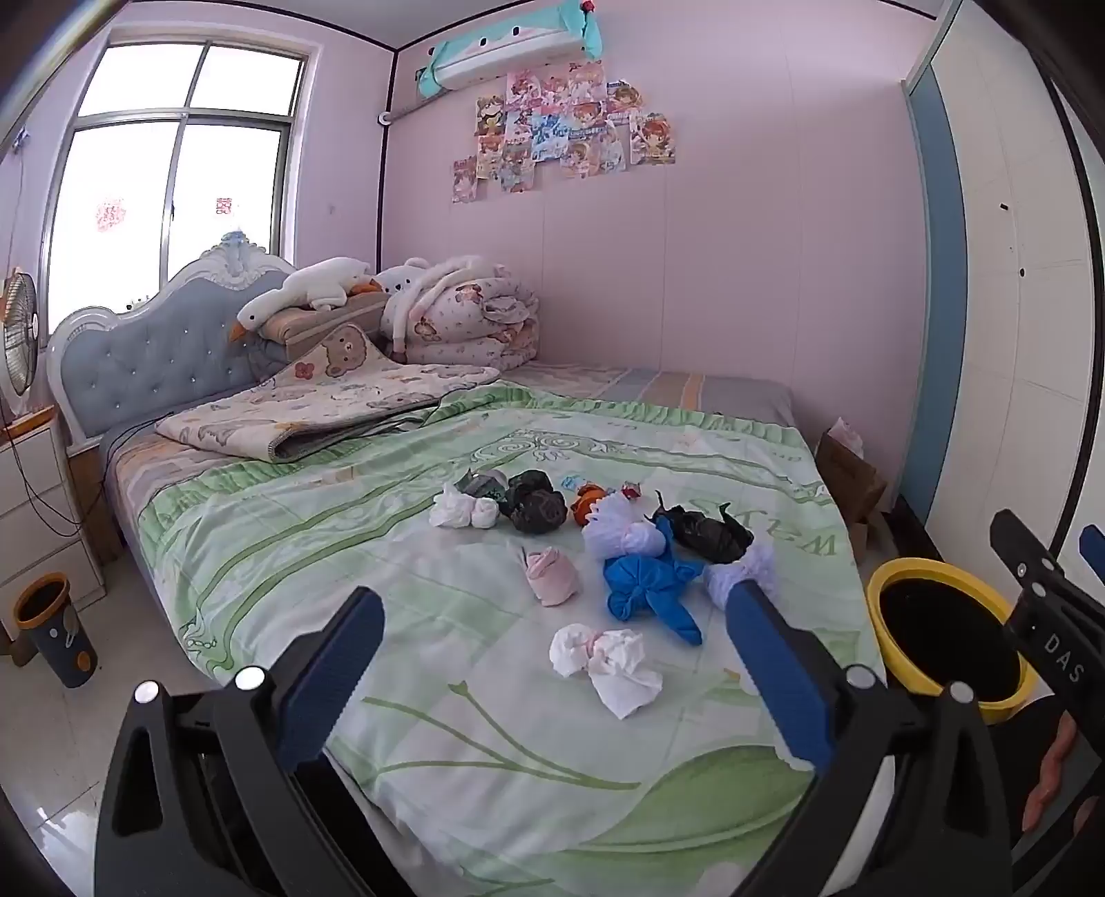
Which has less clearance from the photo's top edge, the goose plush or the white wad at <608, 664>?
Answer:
The goose plush.
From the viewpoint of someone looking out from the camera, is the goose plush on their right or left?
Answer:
Left.
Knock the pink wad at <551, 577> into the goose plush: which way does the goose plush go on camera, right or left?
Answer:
Left.
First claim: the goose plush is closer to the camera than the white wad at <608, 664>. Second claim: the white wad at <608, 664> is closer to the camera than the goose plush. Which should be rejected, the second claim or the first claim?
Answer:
The first claim.
